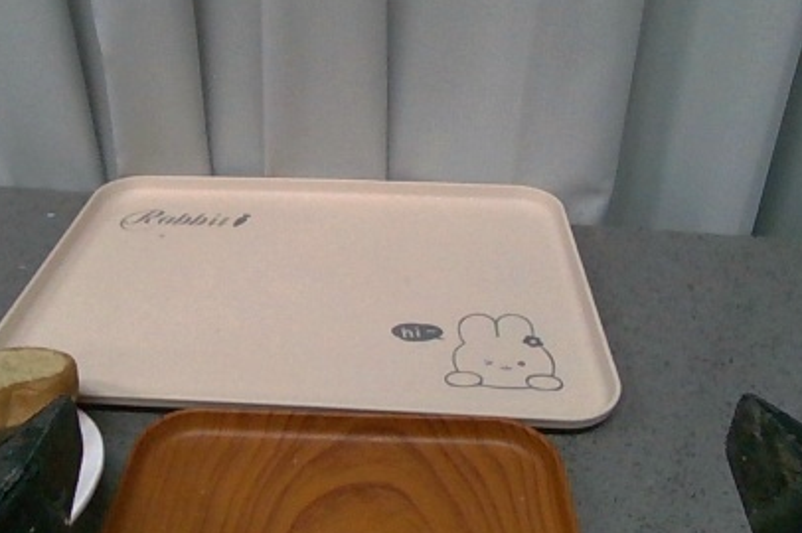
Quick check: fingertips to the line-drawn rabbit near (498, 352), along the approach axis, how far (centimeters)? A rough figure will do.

31 cm.

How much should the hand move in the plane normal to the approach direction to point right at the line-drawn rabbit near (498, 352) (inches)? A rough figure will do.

Right 4 in, down 9 in.

